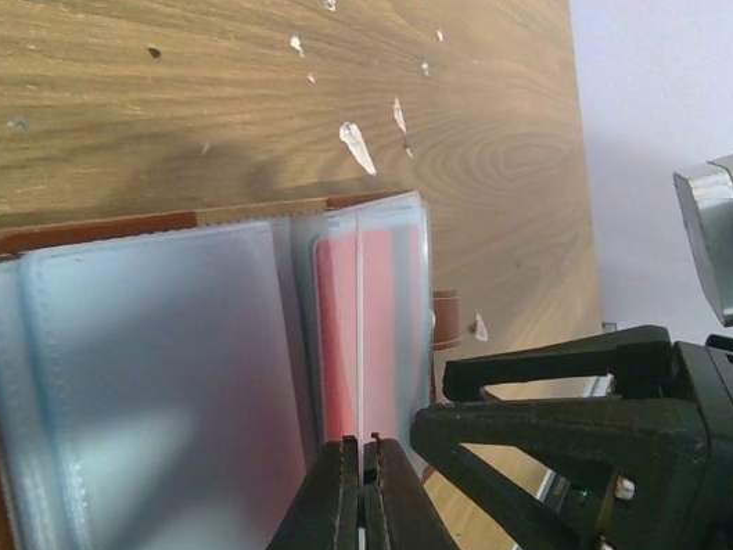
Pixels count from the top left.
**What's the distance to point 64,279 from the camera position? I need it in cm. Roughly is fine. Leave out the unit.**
8

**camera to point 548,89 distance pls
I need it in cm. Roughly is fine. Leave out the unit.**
40

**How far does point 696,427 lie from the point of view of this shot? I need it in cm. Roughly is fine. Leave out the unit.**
13

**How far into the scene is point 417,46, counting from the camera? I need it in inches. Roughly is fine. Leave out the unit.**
9

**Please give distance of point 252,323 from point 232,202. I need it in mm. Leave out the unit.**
30

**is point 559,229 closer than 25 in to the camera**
Yes.

